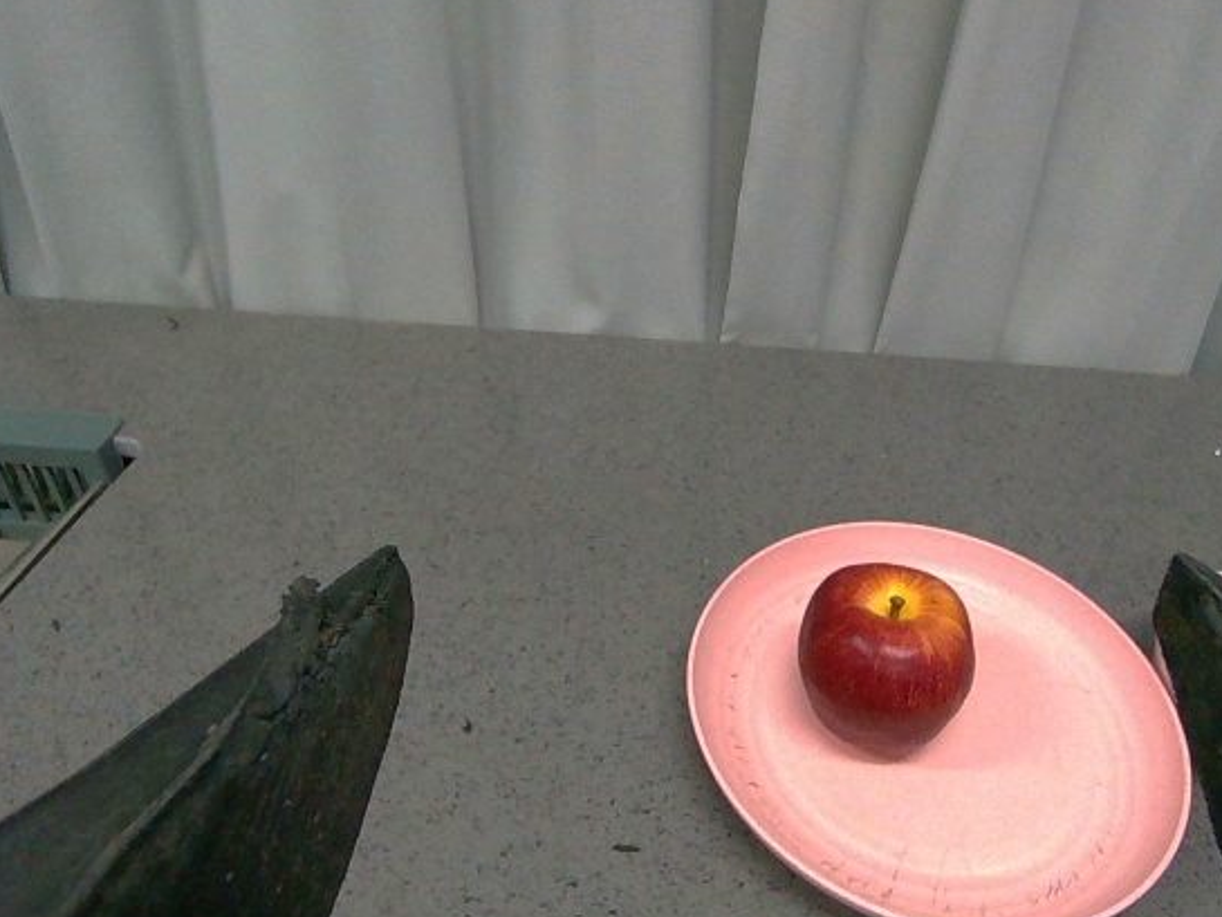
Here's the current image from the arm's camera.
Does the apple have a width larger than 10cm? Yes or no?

no

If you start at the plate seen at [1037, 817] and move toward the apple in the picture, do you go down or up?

up

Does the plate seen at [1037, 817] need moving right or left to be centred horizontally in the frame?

left

